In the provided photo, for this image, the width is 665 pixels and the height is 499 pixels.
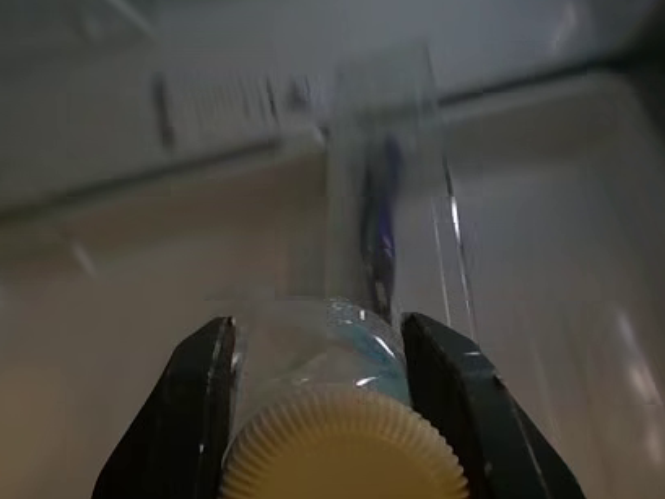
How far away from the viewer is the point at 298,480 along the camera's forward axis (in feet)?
0.219

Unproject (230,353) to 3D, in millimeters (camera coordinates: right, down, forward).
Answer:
(-15, 15, 94)

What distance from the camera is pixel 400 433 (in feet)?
0.227

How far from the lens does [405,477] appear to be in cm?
6.8

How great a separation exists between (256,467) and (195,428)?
1.2 centimetres

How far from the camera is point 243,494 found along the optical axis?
6.7 cm

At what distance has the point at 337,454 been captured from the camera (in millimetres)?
68

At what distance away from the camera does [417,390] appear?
90 mm

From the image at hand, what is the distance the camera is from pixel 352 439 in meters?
0.068

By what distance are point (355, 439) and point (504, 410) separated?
0.072 feet

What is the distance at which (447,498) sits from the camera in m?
0.068

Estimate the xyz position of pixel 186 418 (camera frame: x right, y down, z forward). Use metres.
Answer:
(-0.018, 0.020, 0.077)

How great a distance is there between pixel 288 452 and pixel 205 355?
0.084 feet

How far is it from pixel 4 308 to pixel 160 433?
0.812 ft

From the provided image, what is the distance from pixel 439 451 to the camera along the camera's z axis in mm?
70

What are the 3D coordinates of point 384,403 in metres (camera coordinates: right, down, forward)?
(0.005, 0.017, 0.071)
